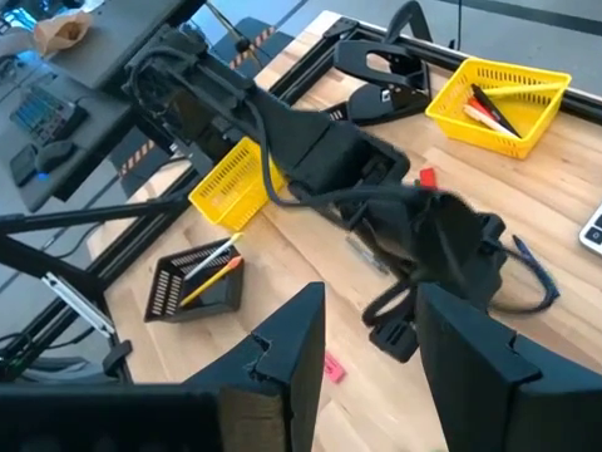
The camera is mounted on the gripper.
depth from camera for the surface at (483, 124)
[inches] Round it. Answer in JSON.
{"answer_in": 22}
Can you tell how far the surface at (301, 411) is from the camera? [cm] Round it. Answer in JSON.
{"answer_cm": 7}
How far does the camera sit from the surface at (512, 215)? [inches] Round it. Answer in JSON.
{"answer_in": 19}
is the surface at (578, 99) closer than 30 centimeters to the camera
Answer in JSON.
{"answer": false}
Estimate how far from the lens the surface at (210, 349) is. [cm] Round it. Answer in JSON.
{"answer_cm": 62}
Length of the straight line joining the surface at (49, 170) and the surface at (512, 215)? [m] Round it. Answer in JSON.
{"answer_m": 1.07}
